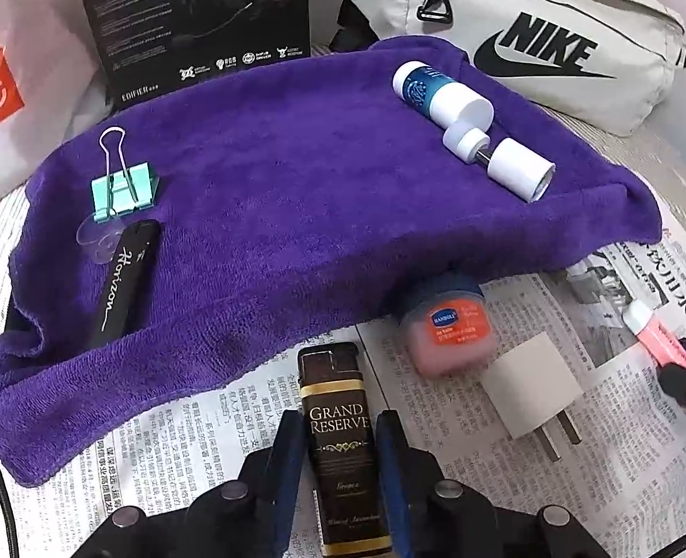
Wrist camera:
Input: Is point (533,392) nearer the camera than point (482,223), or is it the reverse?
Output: Point (533,392)
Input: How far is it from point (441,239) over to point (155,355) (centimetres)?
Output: About 10.5 cm
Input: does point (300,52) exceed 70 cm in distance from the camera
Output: No
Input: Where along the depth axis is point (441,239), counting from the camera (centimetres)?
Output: About 12.4 cm
